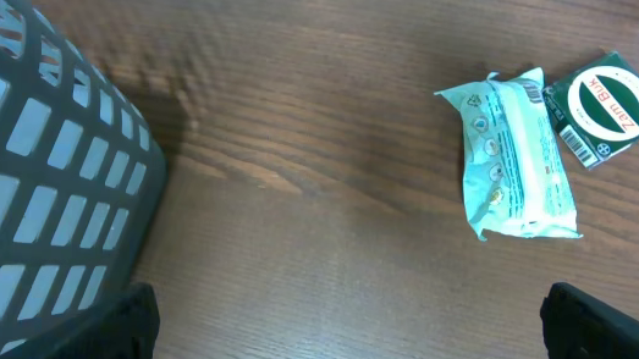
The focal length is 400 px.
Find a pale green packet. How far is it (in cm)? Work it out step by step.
Position in the image: (519, 204)
Opposite edges: (488, 77), (526, 237)
Span in the image = √((526 − 488)² + (237 − 77)²) = 164 px
Real span ≈ 11.1 cm
Distance = focal length × real span ÷ span in the image = 400 × 11.1 ÷ 164 = 27.1 cm
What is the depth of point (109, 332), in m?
0.08
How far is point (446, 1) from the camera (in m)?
0.34
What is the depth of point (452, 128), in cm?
30.4
